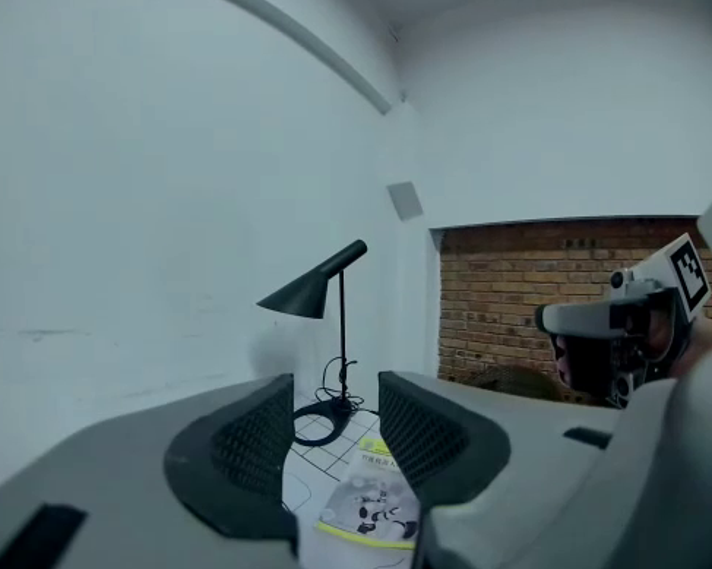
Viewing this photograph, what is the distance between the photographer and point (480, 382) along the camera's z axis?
1133mm

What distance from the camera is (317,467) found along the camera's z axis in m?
0.403

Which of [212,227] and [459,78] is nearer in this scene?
[212,227]

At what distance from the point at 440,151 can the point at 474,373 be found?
133.8 centimetres

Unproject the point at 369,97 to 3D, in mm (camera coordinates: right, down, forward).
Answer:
(97, -1035, 990)

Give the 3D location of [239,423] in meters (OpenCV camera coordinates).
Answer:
(-0.036, 0.045, 0.059)

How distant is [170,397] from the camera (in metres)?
0.387

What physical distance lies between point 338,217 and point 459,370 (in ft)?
3.872

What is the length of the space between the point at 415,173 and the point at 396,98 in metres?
0.591

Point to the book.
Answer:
[372, 511]

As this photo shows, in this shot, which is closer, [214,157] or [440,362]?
[214,157]

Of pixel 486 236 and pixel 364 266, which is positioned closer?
pixel 364 266

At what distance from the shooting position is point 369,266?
102.6 centimetres

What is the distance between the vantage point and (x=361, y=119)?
38.14 inches

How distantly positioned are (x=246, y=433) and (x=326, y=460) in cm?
50.3

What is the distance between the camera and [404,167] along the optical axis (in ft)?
3.643

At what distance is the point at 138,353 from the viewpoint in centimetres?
33.6

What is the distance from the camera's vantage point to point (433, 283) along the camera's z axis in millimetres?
1305
